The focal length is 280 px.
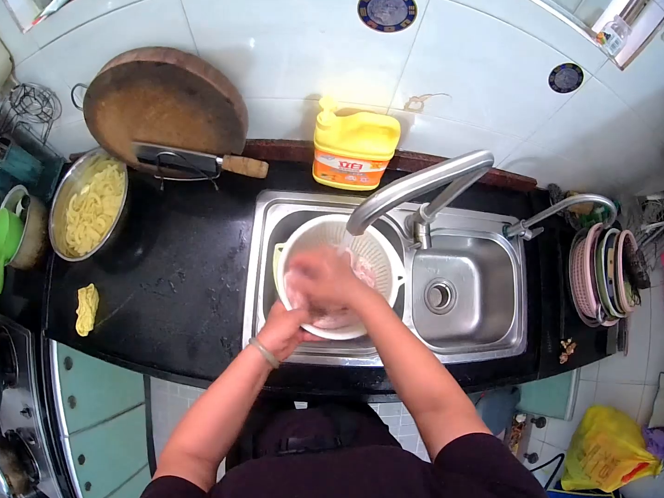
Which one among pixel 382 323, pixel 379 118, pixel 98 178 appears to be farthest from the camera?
pixel 98 178

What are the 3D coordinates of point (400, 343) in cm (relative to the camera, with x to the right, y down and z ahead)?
(9.2, 12.8, 36.1)

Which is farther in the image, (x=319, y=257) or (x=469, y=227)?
(x=469, y=227)

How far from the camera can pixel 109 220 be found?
53.0 cm

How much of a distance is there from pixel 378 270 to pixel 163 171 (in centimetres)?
51.3

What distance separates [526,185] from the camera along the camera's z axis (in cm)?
65.4

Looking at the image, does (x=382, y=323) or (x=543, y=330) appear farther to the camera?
(x=543, y=330)

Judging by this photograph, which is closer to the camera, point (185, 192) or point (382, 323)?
point (382, 323)

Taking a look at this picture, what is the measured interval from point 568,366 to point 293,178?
93.3 cm

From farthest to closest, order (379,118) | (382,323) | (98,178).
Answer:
(98,178) > (379,118) > (382,323)

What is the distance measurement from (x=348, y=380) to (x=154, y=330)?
1.445 ft

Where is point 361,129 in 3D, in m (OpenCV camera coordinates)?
(0.049, -0.199, 0.442)

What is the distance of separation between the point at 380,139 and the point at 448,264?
0.498m

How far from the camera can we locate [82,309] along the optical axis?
478mm

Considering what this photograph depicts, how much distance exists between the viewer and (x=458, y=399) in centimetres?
30.9

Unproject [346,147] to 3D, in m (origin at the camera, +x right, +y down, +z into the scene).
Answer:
(0.026, -0.176, 0.474)

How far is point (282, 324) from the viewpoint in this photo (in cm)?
39.8

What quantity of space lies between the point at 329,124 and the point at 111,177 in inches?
22.18

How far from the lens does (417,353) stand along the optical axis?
13.82 inches

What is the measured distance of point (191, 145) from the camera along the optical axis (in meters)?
0.474

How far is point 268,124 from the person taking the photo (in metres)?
0.536

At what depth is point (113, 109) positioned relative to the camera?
0.332 m

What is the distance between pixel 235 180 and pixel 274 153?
4.31 inches
